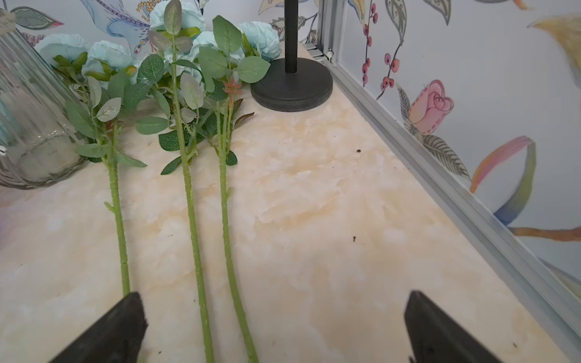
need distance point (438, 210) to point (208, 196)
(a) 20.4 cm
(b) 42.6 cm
a
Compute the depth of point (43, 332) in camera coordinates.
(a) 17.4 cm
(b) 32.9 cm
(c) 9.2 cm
a
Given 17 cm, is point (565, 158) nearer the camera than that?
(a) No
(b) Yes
a
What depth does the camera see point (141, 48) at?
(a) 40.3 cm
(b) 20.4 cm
a
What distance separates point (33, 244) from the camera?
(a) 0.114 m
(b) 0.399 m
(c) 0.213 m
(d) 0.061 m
c
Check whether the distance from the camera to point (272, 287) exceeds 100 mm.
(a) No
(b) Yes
b
